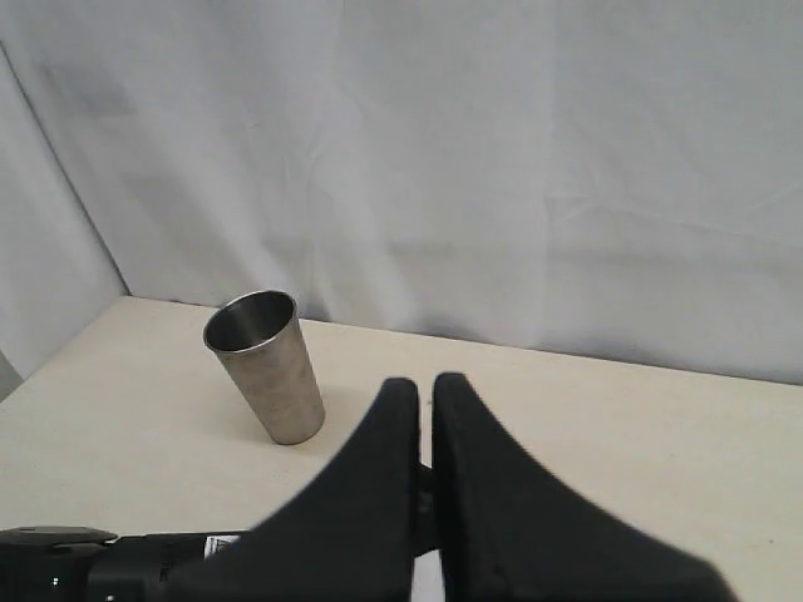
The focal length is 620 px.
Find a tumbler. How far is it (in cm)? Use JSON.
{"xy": [262, 365], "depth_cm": 57.3}
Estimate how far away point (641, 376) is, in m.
0.632
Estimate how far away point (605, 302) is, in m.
0.630
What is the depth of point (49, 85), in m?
0.742
